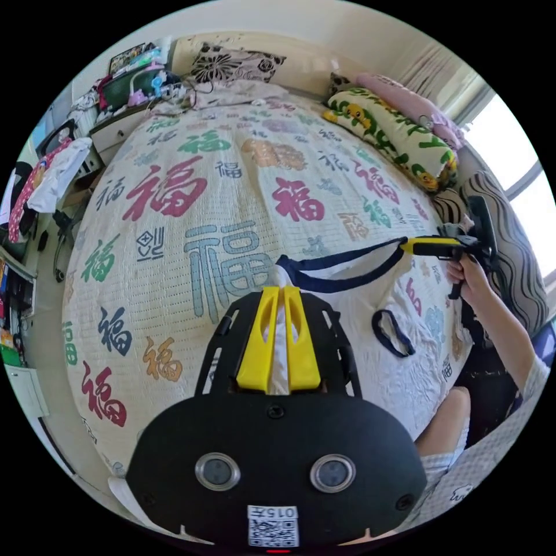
[INFO] farther of the surface at (187, 304) and the surface at (297, 233): The surface at (297, 233)
[INFO] estimated 3D distance, the surface at (297, 233) to the surface at (238, 359): 288 mm
[INFO] farther from lens, the surface at (238, 359) or the surface at (353, 314): The surface at (353, 314)
[INFO] the surface at (316, 273) depth value: 303 mm
[INFO] the surface at (402, 180) range from camera: 625 mm
[INFO] range to the surface at (271, 204): 317 mm
